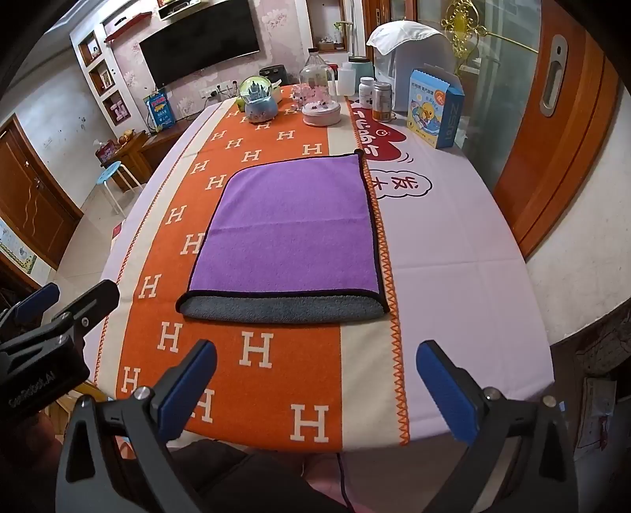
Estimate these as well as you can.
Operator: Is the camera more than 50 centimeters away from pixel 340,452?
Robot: Nope
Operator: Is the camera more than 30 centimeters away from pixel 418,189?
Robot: Yep
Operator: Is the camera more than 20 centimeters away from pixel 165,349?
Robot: Yep
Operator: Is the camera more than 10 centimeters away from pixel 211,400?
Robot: Yep
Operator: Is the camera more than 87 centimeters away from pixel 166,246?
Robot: Nope
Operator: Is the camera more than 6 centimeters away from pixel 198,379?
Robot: Yep
